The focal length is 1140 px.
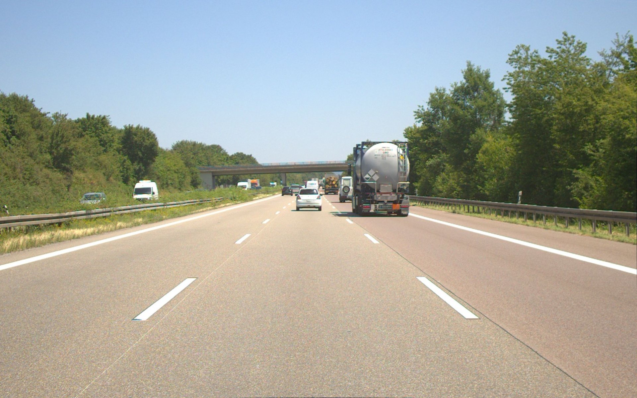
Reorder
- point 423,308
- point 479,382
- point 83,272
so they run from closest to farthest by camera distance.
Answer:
point 479,382 → point 423,308 → point 83,272

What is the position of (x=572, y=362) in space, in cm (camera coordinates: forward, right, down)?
(985, 222, 144)

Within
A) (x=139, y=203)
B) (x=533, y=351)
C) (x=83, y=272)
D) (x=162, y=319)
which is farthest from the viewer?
(x=139, y=203)

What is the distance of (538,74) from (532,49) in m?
4.14

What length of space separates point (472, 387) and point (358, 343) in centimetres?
257

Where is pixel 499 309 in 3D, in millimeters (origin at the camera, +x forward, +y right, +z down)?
(14059, 2259, 1404)

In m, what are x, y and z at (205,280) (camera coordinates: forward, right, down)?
(18.29, -1.79, 1.37)

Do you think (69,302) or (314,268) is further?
(314,268)

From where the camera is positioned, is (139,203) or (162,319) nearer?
(162,319)

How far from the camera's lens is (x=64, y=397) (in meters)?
8.19

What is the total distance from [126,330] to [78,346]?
1.26 metres

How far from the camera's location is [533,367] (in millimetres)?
9563

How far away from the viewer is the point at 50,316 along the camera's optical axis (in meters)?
13.3

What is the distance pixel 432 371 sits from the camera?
9.36 metres

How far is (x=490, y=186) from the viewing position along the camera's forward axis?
77918 mm

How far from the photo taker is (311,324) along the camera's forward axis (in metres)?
12.4

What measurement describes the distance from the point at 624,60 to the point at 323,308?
44.7 metres

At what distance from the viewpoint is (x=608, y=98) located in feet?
176

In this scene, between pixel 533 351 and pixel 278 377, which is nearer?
pixel 278 377

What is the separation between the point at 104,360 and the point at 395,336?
319 cm

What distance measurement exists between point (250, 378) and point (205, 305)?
17.9 feet

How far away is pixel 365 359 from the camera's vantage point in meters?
10.1

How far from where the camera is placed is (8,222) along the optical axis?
99.6 ft
